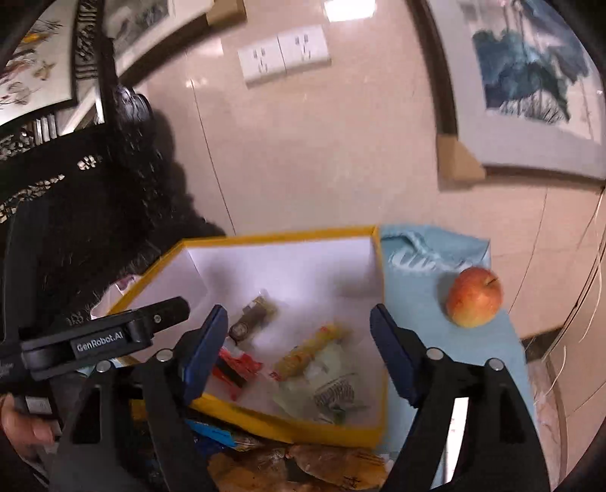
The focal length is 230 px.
Depth reading at point 441,122?
1. 0.309 metres 2. 0.200 metres
=> 1.
Depth of point 338,97 from the viewer?
1. 0.355 metres 2. 0.175 metres
=> 1.
Determine whether point 477,354 is positioned farther from the camera than point 377,194.
1. No 2. Yes
=> 1.
Straight-line distance, point 377,194 to point 311,49?
1. 0.496 metres 2. 0.313 metres 3. 0.785 metres
=> 2.
the depth at point 148,320?
1. 0.114 metres 2. 0.075 metres
=> 1.
I want to know how far point 311,49 is from the camera.
1. 0.308 metres 2. 0.204 metres
=> 1.
